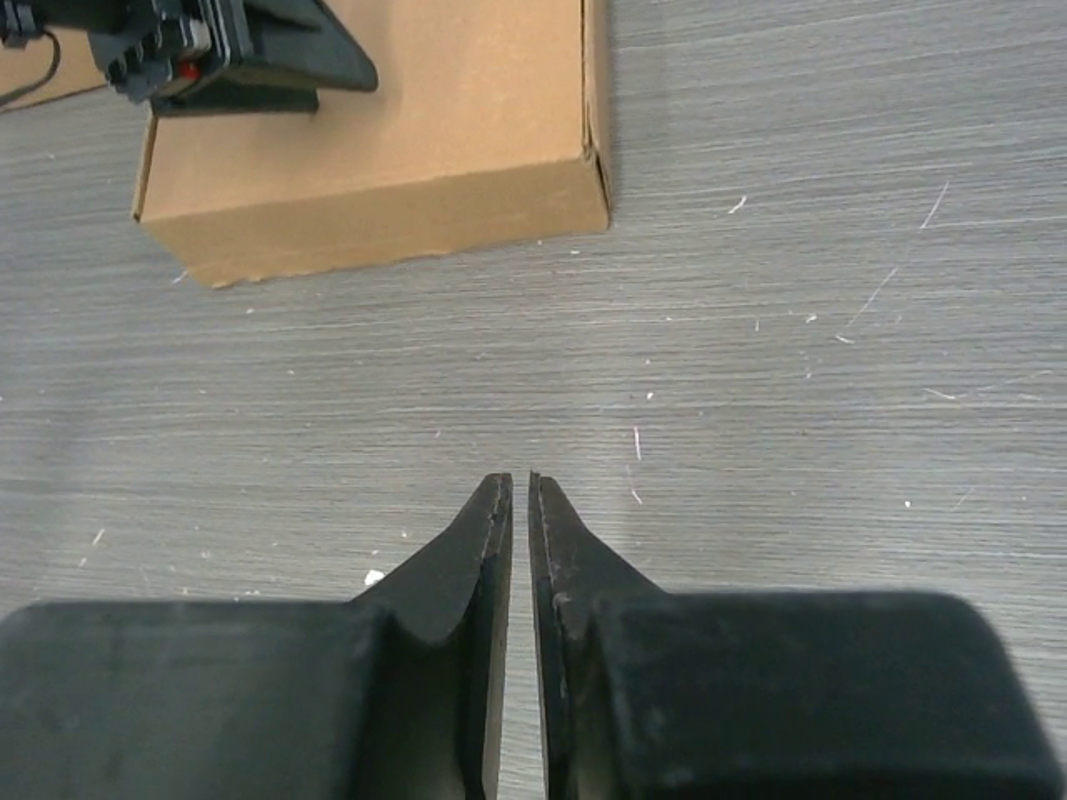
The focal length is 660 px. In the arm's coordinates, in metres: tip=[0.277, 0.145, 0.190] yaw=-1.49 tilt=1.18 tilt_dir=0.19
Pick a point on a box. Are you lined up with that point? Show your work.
Box: at (475, 149)
Going straight down, the gripper lands at: (613, 548)
Gap right in the image ≈ -0.051 m
Gap up in the image ≈ 0.187 m
Image right, in the arm's axes = (cos(yaw), sin(yaw)) = (cos(-1.49), sin(-1.49)) = (0.081, -0.997)
Image up, in the arm's axes = (-sin(yaw), cos(yaw)) = (0.997, 0.081)
Move = gap right * image right + gap up * image up = -0.051 * (0.081, -0.997) + 0.187 * (0.997, 0.081) = (0.182, 0.066) m
Target = tip + move = (0.277, 0.145) + (0.182, 0.066) = (0.459, 0.211) m
Distance to move = sqrt(0.182^2 + 0.066^2) = 0.194 m
Lined up (within 0.02 m)? 0.194 >= 0.02, so no
